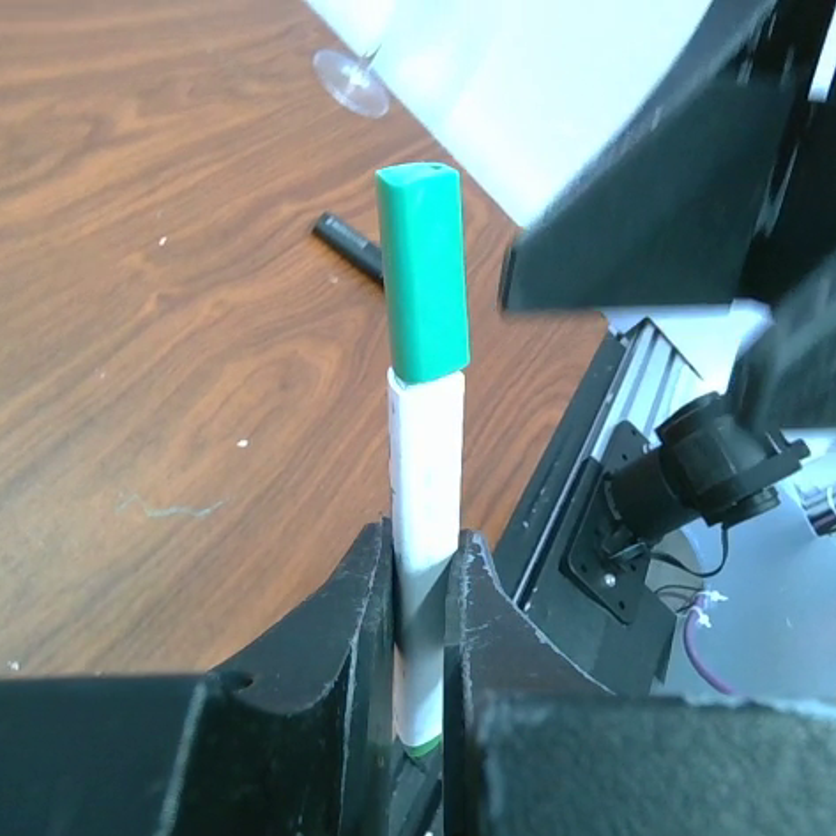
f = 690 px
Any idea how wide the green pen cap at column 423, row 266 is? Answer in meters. 0.011 m
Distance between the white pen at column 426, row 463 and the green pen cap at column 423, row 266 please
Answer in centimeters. 3.3 cm
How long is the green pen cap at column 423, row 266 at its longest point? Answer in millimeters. 31 mm
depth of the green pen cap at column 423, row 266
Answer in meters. 0.097 m
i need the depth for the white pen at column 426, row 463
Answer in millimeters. 113 mm
